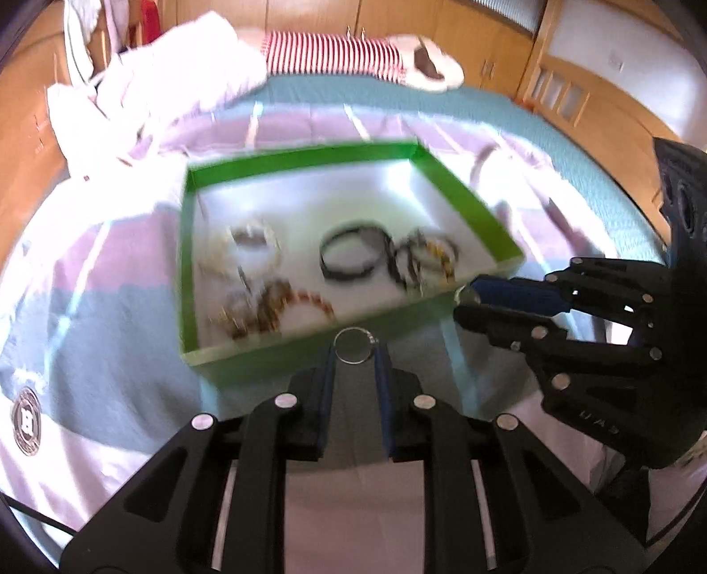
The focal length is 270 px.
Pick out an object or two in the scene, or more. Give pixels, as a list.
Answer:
- thin silver ring (351, 345)
- bed (109, 318)

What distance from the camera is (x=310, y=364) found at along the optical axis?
0.635ft

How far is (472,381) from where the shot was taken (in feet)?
0.692

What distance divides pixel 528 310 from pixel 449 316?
0.110 meters

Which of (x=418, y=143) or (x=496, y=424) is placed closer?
(x=496, y=424)

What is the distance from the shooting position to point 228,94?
0.458 meters

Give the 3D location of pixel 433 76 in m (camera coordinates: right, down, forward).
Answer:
(0.287, -0.749, 0.730)

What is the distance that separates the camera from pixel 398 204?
1.073ft

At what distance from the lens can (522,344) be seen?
0.361 feet

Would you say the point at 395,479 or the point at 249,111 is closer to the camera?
the point at 395,479

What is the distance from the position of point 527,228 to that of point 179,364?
0.466m

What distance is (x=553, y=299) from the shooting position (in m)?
0.123

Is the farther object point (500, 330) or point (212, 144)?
point (212, 144)

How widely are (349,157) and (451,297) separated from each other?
199mm

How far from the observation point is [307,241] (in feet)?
0.897

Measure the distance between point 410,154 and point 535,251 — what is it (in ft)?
0.722

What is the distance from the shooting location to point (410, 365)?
214mm

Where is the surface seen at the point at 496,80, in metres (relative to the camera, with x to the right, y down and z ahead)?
(0.801, -1.149, 1.046)
